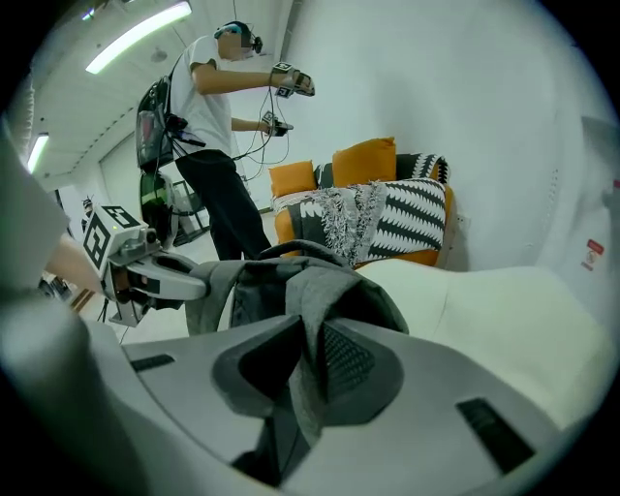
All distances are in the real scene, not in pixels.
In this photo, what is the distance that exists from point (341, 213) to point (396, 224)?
0.547 ft

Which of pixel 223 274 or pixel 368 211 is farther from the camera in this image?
pixel 368 211

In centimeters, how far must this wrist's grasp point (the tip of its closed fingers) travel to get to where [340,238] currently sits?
24.7

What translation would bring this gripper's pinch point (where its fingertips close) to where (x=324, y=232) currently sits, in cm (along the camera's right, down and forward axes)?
(3.5, -8.5, 22.6)

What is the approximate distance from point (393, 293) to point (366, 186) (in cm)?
27.4

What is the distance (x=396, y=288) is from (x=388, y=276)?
0.03 m

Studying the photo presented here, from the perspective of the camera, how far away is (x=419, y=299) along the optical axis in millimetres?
187

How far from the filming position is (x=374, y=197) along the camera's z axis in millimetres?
337

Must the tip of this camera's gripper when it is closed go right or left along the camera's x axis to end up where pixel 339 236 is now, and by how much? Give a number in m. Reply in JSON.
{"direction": "right", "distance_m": 0.070}

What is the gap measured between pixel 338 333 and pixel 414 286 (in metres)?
0.19

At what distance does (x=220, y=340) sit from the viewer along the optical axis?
2.38 inches

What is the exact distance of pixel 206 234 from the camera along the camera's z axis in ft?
7.30

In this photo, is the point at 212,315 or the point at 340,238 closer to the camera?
the point at 212,315

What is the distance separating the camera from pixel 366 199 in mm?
334

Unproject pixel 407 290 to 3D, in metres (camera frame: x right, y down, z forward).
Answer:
(0.153, 0.071, 0.206)

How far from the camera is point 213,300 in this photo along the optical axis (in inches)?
6.01

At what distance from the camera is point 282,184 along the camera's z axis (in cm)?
139.4

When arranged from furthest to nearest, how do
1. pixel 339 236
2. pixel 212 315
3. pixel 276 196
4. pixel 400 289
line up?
pixel 276 196 → pixel 339 236 → pixel 400 289 → pixel 212 315

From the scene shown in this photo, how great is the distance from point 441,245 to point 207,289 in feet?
2.08

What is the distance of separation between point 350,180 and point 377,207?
48.2 cm

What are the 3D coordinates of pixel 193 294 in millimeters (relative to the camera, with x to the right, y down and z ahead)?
(-143, 58, 143)

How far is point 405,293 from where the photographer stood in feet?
0.67

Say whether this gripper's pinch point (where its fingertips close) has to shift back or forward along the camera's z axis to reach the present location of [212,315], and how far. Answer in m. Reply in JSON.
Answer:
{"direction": "forward", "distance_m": 0.041}

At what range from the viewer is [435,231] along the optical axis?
0.39 m

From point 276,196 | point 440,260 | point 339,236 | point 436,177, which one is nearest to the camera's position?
point 339,236

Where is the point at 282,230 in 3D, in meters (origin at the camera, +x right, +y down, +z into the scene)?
(-0.072, -0.039, 0.353)

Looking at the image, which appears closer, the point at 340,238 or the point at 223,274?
the point at 223,274
